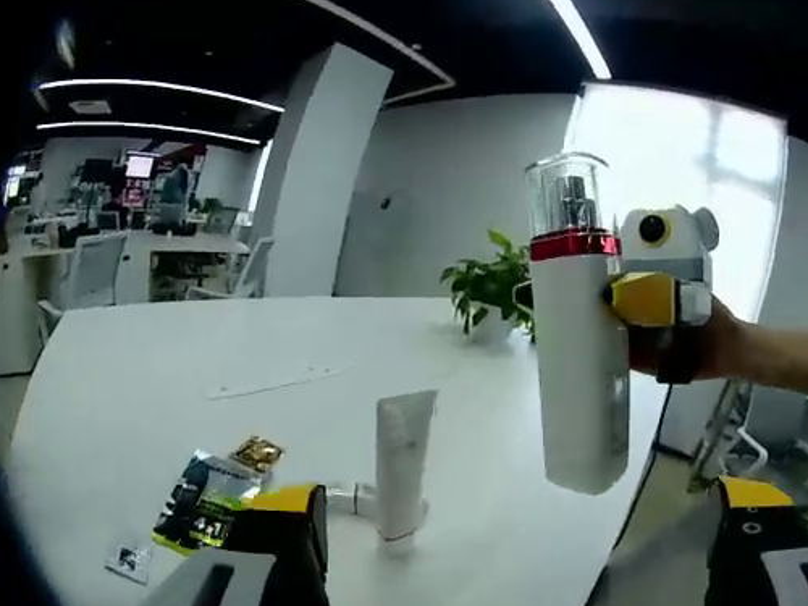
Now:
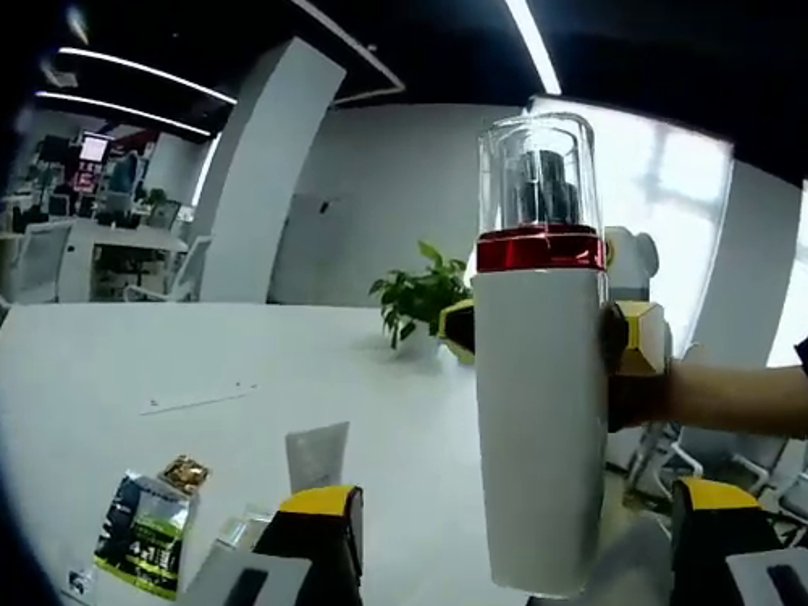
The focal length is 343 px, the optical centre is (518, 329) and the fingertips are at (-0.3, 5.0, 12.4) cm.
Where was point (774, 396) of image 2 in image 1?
out of view
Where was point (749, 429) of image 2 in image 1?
[807, 389]
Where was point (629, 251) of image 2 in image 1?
[686, 226]
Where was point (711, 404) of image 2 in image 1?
[772, 363]
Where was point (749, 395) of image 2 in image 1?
[806, 355]
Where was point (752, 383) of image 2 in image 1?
out of view
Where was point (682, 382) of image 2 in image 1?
[746, 340]
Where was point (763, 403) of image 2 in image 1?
out of view
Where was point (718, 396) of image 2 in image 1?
[778, 356]
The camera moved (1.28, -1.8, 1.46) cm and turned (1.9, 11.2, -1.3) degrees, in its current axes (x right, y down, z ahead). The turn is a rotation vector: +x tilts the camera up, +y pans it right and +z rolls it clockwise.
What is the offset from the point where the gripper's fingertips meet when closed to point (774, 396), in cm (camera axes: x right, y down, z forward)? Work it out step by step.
In image 1: out of view, so can't triangulate
Depth by eye: about 23.1 cm
Right of the camera: about 22.1 cm
Down from the camera: about 5.8 cm
From the fingertips = (right, down, depth) - fingertips = (22.1, 5.8, 23.1) - (-0.3, 5.0, 12.4) = (22.4, 0.8, 10.7) cm
If I closed now, would that point be between the fingertips? no
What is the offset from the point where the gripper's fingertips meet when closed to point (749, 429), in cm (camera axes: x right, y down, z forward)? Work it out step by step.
In image 1: (807, 389)
Lens distortion: too large to triangulate
Depth by eye: about 24.1 cm
Right of the camera: about 20.1 cm
Down from the camera: about 8.7 cm
From the fingertips = (right, down, depth) - fingertips = (20.1, 8.7, 24.1) - (-0.3, 5.0, 12.4) = (20.4, 3.7, 11.7) cm
If I closed now, would that point be between the fingertips? no
